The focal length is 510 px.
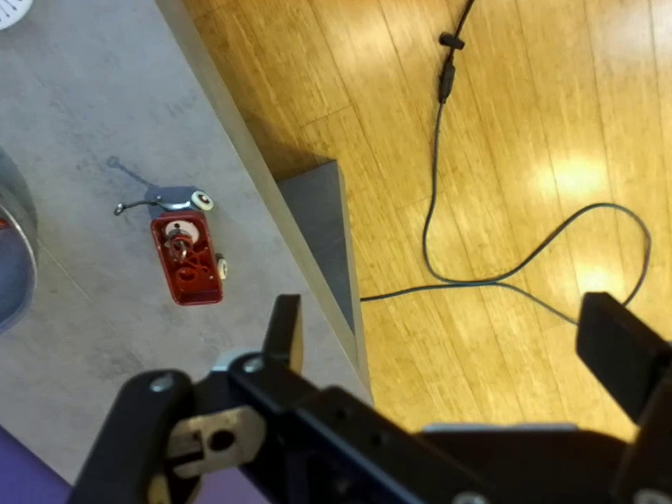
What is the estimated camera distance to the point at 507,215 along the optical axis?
4.767 ft

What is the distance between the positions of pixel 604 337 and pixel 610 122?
136.9 cm

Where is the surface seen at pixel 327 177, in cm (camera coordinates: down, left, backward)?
(-18.5, 2.0, -127.7)

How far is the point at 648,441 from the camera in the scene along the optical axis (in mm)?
82

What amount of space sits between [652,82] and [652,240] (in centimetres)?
48.9

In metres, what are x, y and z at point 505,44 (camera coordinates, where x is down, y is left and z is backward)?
(-0.483, -0.393, -1.193)

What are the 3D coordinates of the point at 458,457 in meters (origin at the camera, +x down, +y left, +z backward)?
(0.036, -0.021, -0.088)

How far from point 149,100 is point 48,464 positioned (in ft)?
1.730

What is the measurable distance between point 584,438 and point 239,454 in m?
0.072

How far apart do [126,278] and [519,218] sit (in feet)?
3.898

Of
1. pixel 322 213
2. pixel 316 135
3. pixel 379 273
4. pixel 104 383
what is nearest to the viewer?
pixel 104 383

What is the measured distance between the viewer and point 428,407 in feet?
6.206

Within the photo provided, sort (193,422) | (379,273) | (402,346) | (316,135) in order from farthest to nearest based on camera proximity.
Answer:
(402,346) > (379,273) > (316,135) > (193,422)

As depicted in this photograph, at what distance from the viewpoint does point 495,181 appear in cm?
139.2

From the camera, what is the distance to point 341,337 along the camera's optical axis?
61.3 centimetres

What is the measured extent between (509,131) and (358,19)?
1.554ft

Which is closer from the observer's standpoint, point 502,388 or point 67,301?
point 67,301

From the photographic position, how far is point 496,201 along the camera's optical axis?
1.426 metres

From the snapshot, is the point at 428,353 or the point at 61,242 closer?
the point at 61,242

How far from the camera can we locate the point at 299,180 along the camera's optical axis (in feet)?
4.370

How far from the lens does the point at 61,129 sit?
0.459 meters

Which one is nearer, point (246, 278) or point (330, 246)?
point (246, 278)

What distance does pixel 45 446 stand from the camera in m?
0.667
